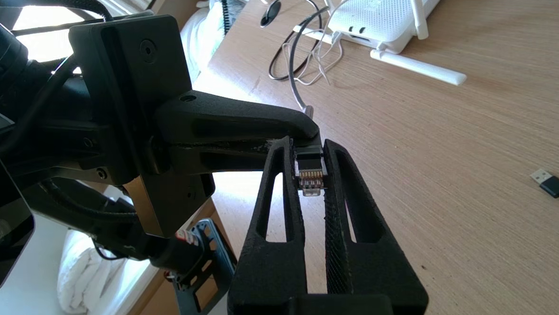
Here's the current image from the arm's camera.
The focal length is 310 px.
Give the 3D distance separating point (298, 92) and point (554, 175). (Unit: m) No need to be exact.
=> It's about 0.43m.
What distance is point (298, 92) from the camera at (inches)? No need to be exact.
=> Point (298, 92) sits about 24in away.
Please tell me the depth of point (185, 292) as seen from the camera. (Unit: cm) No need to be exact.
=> About 63cm.
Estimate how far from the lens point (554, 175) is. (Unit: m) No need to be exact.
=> It's about 0.26m away.
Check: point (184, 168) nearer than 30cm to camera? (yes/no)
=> Yes
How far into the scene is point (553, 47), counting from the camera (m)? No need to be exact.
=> I'd say 0.30m.
